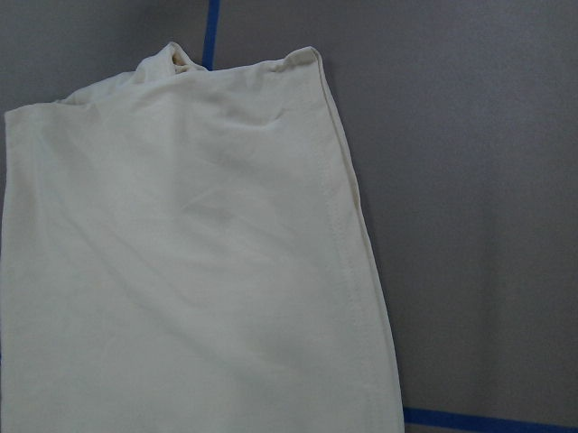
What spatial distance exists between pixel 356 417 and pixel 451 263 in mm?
121

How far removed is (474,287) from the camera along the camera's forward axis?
28.2 cm

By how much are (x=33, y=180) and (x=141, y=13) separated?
0.18 metres

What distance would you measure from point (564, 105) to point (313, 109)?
178mm

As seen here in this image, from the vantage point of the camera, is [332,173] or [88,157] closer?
[332,173]

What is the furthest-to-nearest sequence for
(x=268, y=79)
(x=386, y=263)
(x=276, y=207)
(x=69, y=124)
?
(x=69, y=124)
(x=268, y=79)
(x=276, y=207)
(x=386, y=263)

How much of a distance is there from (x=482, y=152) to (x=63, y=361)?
355mm

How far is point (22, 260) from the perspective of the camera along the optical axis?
365 millimetres

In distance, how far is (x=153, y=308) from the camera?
0.32 metres

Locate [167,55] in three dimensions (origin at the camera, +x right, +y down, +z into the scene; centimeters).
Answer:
(-10.3, -13.4, 35.0)

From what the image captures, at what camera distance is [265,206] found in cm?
32.4

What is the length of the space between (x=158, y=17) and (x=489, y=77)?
28.8 centimetres

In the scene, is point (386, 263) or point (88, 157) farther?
point (88, 157)

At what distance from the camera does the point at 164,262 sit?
33.0cm

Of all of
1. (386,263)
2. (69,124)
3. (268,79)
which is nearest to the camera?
(386,263)

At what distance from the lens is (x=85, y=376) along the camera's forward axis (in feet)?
1.06

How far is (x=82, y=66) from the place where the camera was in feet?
1.28

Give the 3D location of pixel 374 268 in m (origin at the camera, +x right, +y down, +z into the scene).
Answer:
(0.060, 0.038, 0.298)

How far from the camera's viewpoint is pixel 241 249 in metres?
0.32

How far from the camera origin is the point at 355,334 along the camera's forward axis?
0.954 feet

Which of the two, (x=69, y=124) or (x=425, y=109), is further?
(x=69, y=124)

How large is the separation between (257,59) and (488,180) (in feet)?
0.67

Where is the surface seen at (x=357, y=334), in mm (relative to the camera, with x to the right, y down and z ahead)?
(47, 83, 291)
